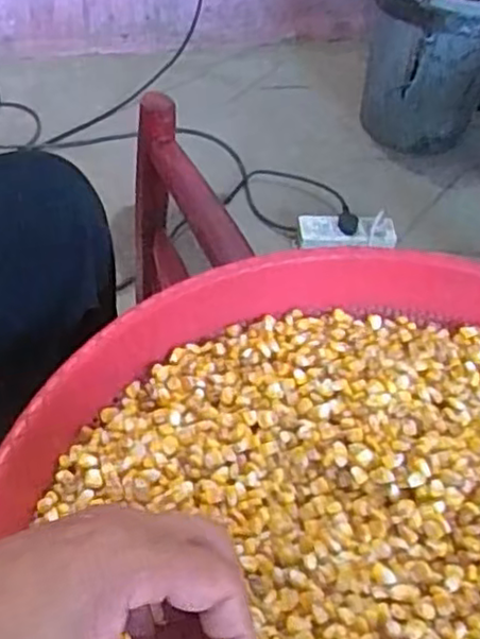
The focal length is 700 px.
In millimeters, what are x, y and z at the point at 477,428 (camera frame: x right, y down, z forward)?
(148, 67, 462)

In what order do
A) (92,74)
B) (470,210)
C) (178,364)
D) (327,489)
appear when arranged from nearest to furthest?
(327,489) < (178,364) < (470,210) < (92,74)

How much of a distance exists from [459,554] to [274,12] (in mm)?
1308

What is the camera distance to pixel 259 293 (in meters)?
0.499

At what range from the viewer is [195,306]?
1.554 ft

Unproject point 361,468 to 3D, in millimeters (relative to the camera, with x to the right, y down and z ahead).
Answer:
(70, 86, 428)

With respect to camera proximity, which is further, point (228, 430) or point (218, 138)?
point (218, 138)

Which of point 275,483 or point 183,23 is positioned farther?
point 183,23

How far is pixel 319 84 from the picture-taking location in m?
1.375

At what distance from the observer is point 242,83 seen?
136.7 cm

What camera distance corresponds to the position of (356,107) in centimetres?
132.1

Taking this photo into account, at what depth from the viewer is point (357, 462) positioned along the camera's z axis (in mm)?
430

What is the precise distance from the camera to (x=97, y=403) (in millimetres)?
440

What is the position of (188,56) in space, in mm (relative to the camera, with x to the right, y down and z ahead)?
(-105, -537, 1389)

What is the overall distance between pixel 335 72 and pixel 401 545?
1.181m

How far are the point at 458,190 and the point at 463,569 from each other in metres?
0.937

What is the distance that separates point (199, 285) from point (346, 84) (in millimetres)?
1017

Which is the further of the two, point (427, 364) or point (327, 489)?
point (427, 364)

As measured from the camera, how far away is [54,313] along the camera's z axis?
431 millimetres

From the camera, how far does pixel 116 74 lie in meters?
1.354

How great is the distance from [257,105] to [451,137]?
36.4 cm

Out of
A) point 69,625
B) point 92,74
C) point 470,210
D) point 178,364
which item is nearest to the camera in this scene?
point 69,625

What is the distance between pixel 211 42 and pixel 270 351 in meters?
1.120
